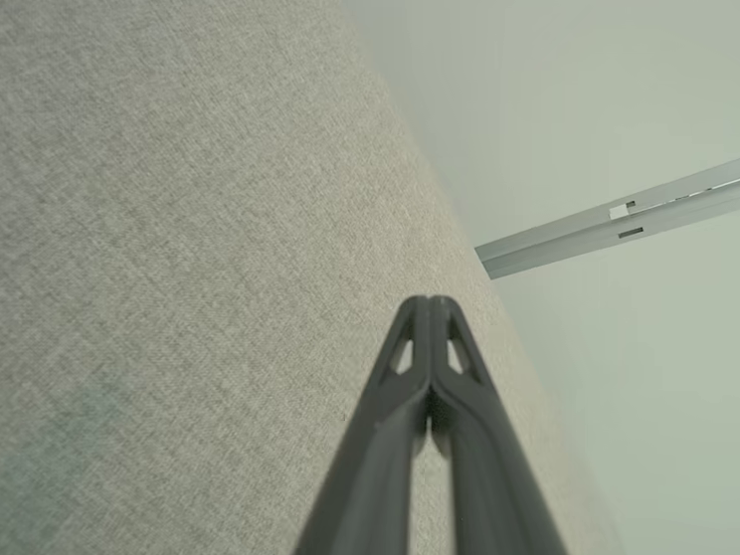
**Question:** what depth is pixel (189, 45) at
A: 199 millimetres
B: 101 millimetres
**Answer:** A: 199 millimetres

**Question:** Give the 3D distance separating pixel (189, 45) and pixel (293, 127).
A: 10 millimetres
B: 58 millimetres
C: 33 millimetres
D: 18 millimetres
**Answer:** B: 58 millimetres

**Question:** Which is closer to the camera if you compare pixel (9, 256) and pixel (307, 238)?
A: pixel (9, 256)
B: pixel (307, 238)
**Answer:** A: pixel (9, 256)

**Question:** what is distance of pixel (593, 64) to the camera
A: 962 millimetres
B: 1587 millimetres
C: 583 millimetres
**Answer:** C: 583 millimetres

